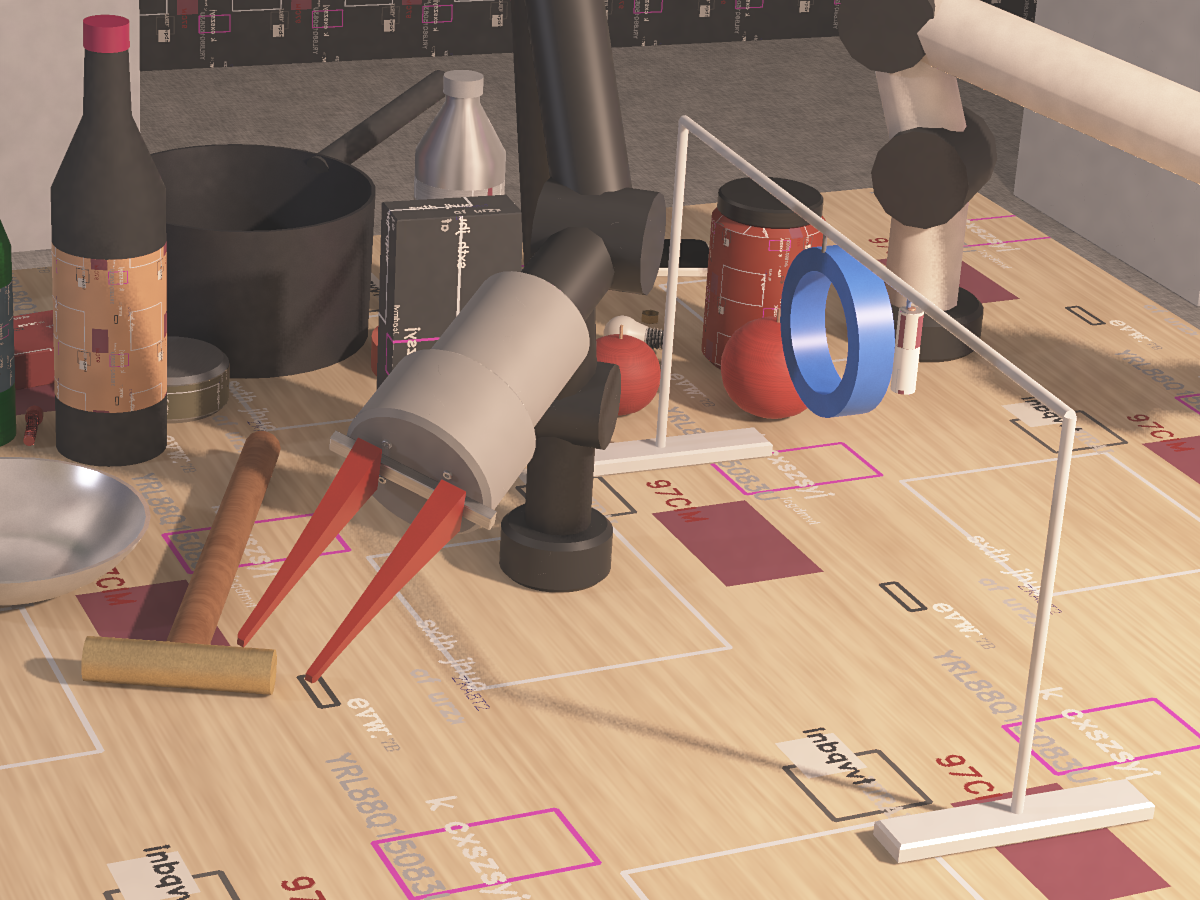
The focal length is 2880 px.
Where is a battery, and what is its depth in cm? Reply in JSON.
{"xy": [907, 350], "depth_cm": 164.6}
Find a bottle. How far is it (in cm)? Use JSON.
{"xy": [109, 271], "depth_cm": 189.9}
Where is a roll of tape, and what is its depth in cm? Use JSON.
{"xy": [862, 331], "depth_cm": 171.0}
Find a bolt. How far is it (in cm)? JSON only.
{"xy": [32, 424], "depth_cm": 198.9}
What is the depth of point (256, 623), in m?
1.33
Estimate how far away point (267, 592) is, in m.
1.34
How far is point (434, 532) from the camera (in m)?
1.37
